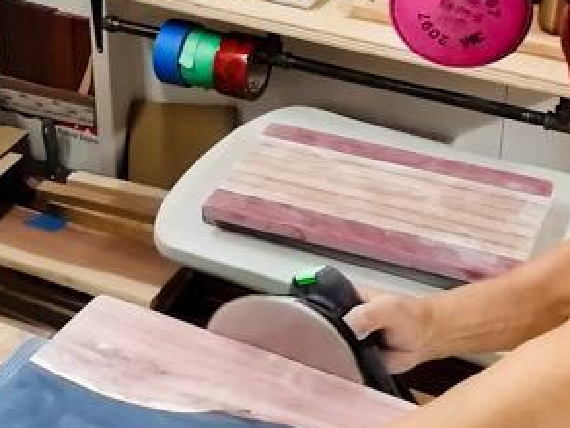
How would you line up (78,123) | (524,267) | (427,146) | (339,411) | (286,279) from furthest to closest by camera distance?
(78,123), (427,146), (286,279), (524,267), (339,411)

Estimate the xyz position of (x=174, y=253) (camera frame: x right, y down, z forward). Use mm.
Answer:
(-176, 63, 1854)

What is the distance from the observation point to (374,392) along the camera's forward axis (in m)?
1.07

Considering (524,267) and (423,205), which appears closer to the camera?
(524,267)

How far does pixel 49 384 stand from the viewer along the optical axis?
1024 millimetres

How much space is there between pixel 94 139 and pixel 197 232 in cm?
89

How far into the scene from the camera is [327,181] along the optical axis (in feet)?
6.43

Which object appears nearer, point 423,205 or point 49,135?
point 423,205

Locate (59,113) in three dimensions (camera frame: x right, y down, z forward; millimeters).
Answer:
(-521, -231, 2683)

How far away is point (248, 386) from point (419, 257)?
764 millimetres

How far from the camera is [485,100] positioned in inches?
83.3

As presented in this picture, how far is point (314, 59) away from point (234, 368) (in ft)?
4.17

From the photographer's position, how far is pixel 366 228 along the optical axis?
6.02 feet

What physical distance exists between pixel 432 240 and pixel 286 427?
0.84 m

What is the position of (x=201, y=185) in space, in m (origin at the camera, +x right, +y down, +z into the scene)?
(-0.14, -0.05, 1.98)

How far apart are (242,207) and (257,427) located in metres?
0.90

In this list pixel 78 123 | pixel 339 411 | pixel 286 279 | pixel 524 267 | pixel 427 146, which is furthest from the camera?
pixel 78 123

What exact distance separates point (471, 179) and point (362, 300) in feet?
2.66

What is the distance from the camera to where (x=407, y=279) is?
178 cm

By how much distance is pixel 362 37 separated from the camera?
1.86m

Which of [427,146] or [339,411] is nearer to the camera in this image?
[339,411]

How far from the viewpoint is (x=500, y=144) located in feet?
7.41

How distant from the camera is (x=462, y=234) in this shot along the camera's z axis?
1.82 metres
